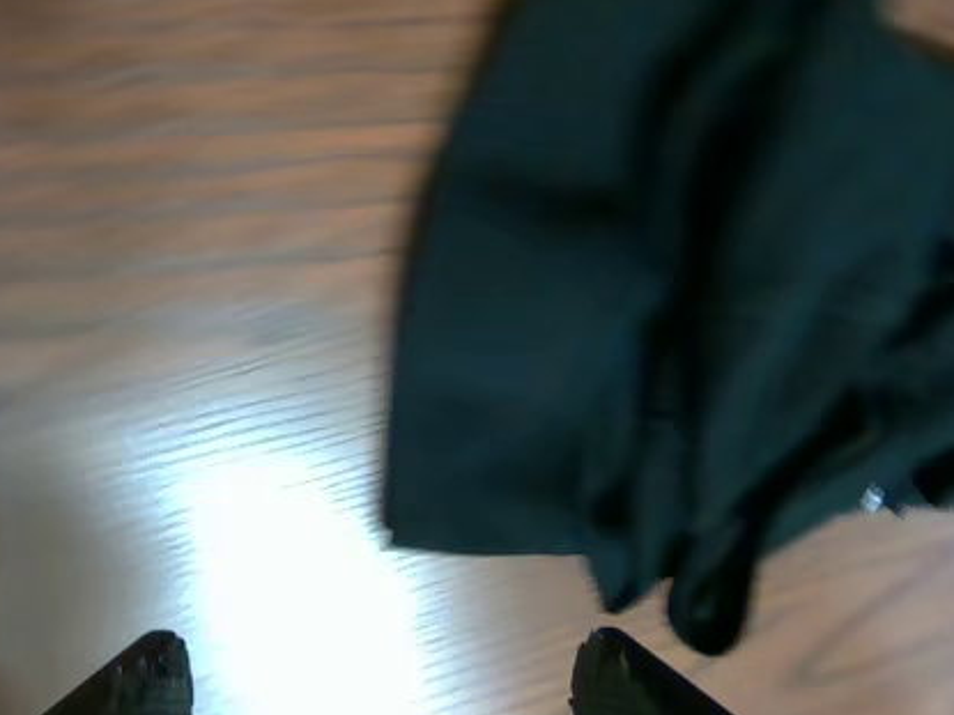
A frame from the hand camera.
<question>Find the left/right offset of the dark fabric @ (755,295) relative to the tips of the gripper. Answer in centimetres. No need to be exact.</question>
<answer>right 11 centimeters</answer>
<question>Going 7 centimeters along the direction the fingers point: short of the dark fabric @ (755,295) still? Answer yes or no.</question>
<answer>yes</answer>
